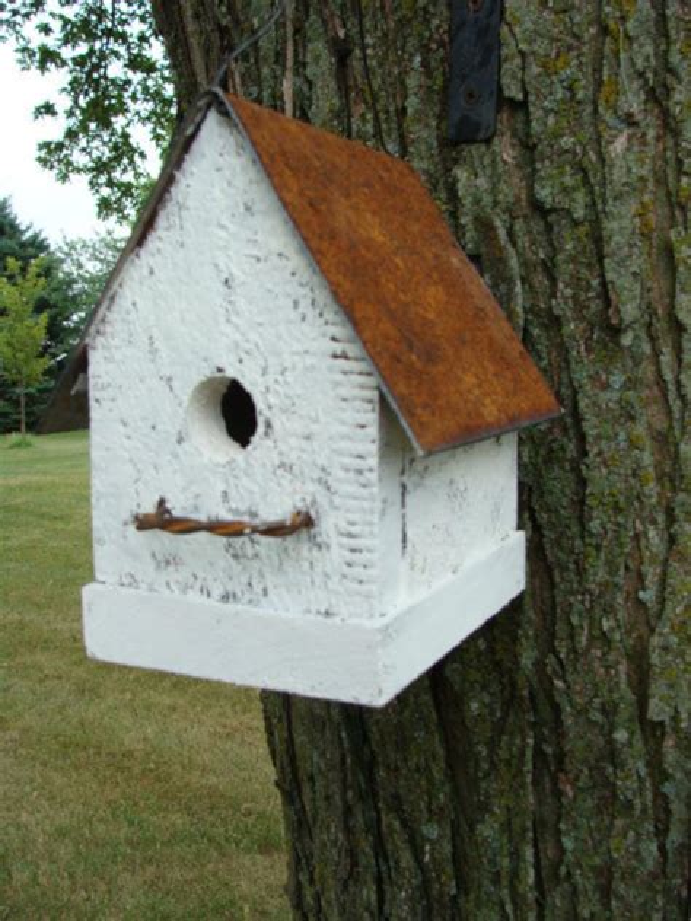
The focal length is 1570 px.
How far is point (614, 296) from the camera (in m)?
0.850
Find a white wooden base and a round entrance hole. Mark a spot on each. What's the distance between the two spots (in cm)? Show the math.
White wooden base: at (302, 637), depth ≈ 69.4 cm
Round entrance hole: at (220, 417), depth ≈ 74.7 cm
Offset across the image ≈ 10.7 cm
Depth offset = 74.7 - 69.4 = 5.3 cm
Distance = √(offset across the image² + depth offset²) = √(10.7² + 5.3²) = 11.9 cm
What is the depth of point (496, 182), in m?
0.870
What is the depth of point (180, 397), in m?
0.723
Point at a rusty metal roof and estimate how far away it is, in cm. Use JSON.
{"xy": [376, 283], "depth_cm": 69.7}
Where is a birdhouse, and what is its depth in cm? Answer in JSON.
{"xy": [301, 421], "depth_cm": 69.1}
